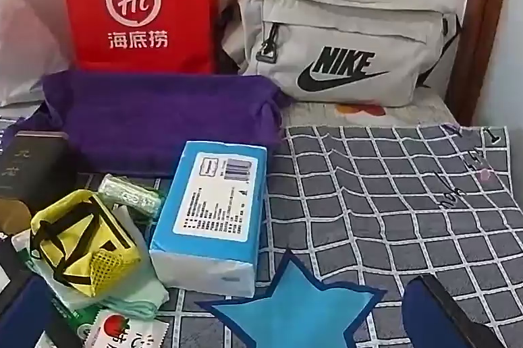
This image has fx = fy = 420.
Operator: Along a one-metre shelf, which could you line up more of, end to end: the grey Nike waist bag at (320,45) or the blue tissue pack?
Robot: the blue tissue pack
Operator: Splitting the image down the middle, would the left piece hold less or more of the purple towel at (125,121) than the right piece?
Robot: more
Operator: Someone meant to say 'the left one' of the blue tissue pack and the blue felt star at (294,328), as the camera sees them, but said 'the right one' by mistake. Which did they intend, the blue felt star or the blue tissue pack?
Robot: the blue tissue pack
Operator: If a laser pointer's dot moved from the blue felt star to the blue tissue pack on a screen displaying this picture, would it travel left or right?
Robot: left
